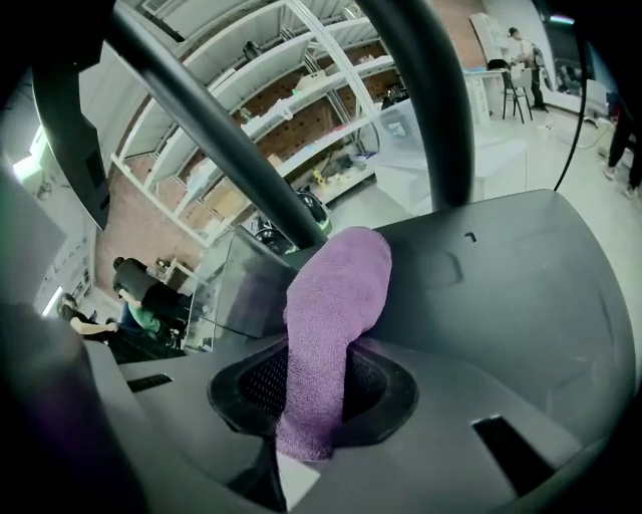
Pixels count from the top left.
How far is the spot at 192,219 from where the picture was taken?
1.78 metres

In the actual world, the spot at 346,221 is how far from the spot at 192,219?
2.13 metres

Guess how far the spot at 420,232 is from the lens.
0.13 metres

What's the difference between how far the spot at 245,216 is and how far the spot at 431,247 is from the camera?
1.84 metres

What is the distance between the camera and the spot at 346,221?
1.29 metres

